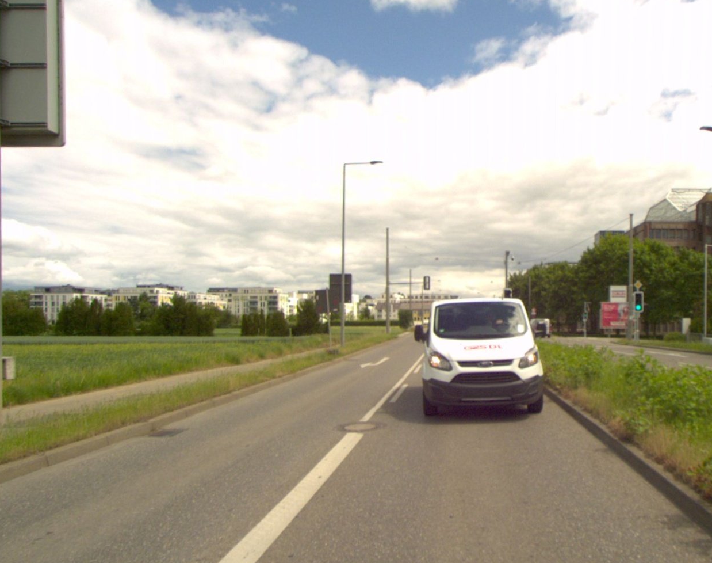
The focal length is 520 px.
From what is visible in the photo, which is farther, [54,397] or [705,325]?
[705,325]

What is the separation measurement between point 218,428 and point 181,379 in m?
14.8

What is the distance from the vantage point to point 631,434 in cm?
510

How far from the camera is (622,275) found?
206 feet

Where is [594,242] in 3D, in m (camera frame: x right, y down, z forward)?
(33.48, -5.63, 68.62)

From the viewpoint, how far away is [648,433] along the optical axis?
17.2 feet

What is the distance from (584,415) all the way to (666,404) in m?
1.61

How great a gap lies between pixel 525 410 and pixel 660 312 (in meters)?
58.5

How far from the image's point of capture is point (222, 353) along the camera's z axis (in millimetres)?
31464

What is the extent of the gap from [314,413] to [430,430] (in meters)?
2.89

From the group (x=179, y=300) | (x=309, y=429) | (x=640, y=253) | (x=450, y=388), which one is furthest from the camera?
(x=179, y=300)

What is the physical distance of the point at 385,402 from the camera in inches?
434

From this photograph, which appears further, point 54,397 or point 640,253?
point 640,253

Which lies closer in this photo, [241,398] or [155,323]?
[241,398]

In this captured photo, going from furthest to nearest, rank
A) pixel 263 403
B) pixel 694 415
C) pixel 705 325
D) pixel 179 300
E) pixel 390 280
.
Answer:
pixel 179 300
pixel 390 280
pixel 705 325
pixel 263 403
pixel 694 415

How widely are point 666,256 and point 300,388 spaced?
63.9 metres

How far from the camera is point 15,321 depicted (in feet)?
245

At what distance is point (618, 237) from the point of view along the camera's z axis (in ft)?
219

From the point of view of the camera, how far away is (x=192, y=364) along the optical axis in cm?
2730

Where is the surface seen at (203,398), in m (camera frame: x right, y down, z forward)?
(-2.80, 2.30, 10.82)

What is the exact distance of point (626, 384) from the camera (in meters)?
6.94

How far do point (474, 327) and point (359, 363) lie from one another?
11.0 metres

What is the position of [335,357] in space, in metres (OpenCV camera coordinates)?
(-0.63, 3.11, 21.60)
